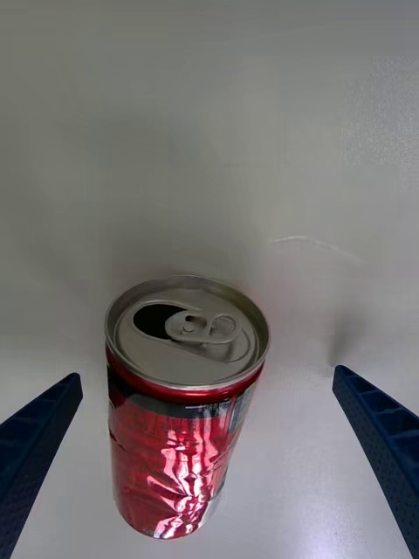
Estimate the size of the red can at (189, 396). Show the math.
True size ≈ 10.5 cm
Opposite edges: (184, 276), (195, 530)
Apparent size = √((195 - 184)² + (530 - 276)²) = 254 px
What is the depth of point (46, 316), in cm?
16.0
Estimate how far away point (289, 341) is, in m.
0.14
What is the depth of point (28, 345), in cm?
17.3
